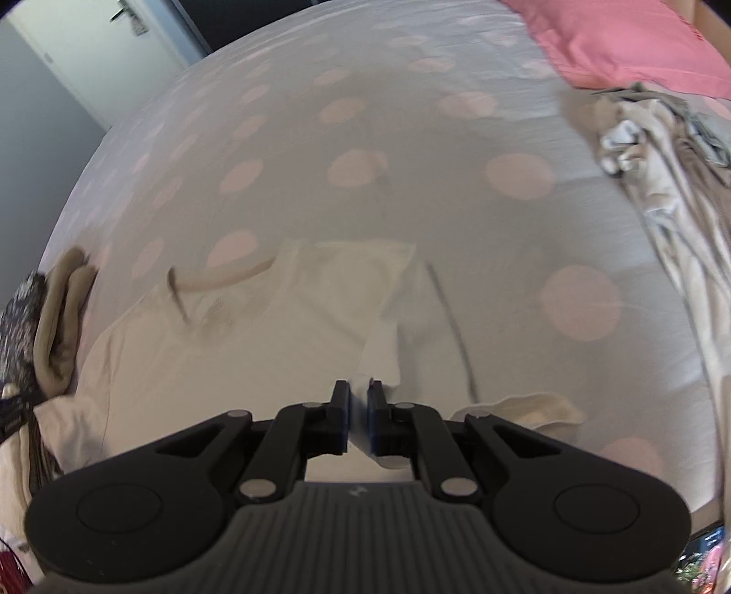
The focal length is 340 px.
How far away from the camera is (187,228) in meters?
0.408

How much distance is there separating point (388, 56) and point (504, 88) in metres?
0.227

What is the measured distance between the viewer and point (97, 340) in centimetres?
37.4

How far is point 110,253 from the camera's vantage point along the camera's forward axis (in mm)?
469

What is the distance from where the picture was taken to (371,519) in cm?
5.0

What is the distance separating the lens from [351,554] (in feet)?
0.137

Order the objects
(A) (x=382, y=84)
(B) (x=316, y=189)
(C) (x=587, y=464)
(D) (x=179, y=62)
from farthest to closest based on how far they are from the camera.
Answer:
(D) (x=179, y=62)
(A) (x=382, y=84)
(B) (x=316, y=189)
(C) (x=587, y=464)

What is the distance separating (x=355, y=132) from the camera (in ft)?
1.258

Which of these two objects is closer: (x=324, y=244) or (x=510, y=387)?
(x=510, y=387)

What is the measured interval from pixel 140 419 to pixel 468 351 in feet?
1.072

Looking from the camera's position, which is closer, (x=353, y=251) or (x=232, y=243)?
(x=353, y=251)

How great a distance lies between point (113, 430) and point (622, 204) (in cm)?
58.2

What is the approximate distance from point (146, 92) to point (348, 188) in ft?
7.050

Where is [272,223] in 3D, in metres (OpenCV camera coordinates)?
(-0.093, -0.097, 0.356)

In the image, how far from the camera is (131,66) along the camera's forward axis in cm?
131.6

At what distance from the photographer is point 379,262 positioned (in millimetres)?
291

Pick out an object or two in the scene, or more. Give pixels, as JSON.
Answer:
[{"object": "pink pillow", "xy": [630, 41]}]

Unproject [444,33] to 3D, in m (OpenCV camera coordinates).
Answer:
(0.158, -0.514, 0.461)
